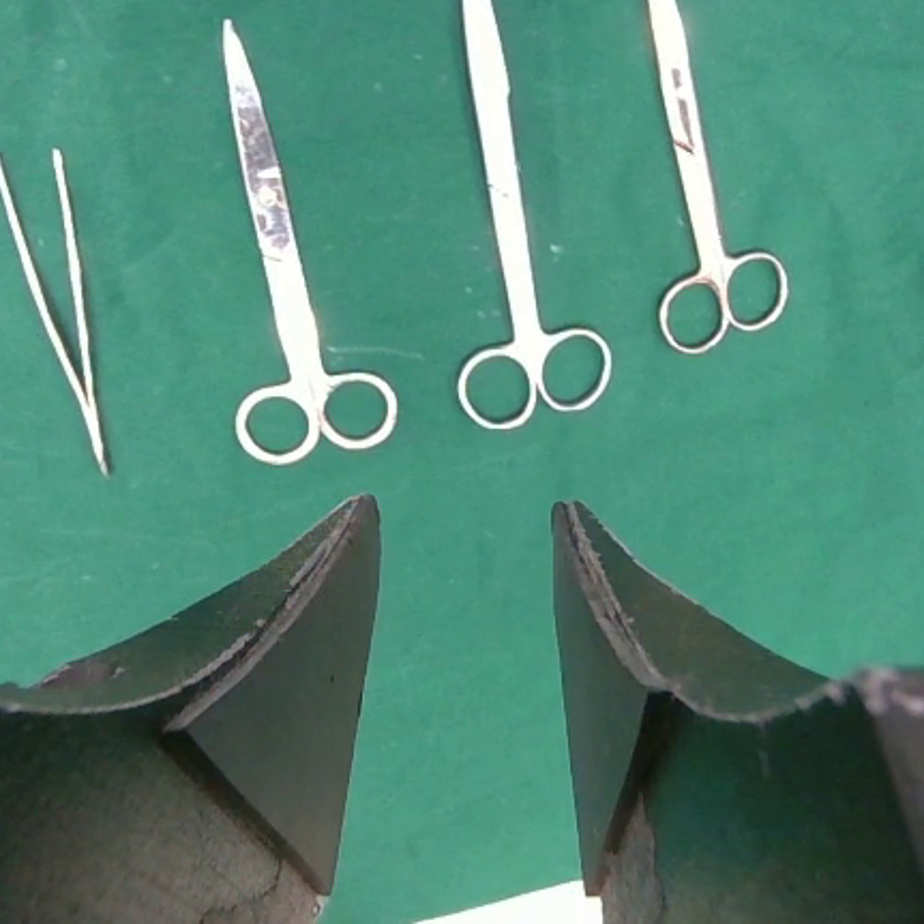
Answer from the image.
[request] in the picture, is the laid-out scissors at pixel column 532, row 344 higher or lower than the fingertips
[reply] Higher.
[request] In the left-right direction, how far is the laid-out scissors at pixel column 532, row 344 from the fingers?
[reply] Right by 1.5 centimetres.
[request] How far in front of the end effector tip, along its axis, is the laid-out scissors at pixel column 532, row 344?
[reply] About 12.2 centimetres.
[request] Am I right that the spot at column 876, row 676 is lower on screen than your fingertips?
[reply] Yes.
